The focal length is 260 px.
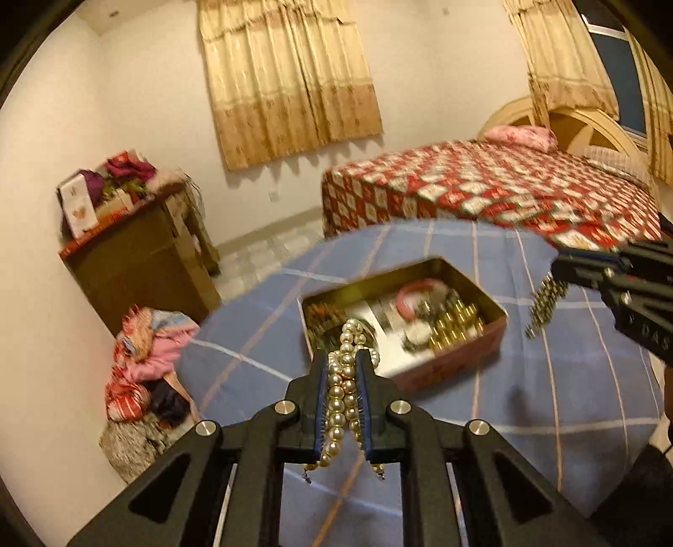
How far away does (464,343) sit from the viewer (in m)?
0.211

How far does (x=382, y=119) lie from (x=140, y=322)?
260.3cm

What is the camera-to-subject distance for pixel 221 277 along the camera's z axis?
1871mm

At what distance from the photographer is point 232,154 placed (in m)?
1.763

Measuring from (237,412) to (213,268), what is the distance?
6.321 ft

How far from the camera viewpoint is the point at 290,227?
2.377m

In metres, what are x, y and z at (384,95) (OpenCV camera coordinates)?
(0.457, -1.948, 2.036)

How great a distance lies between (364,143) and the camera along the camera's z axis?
88.84 inches

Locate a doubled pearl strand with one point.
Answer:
(342, 391)

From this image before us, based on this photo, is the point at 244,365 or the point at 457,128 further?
the point at 457,128

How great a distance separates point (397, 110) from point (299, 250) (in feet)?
5.961

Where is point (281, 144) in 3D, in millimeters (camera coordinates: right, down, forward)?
(-485, -1218, 1890)

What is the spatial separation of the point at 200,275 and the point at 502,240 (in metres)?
1.305

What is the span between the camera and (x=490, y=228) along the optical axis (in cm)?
44.3

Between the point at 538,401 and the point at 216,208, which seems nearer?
the point at 538,401

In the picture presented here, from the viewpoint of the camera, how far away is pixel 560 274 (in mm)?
130

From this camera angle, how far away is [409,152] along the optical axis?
1477mm

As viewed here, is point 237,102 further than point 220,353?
Yes
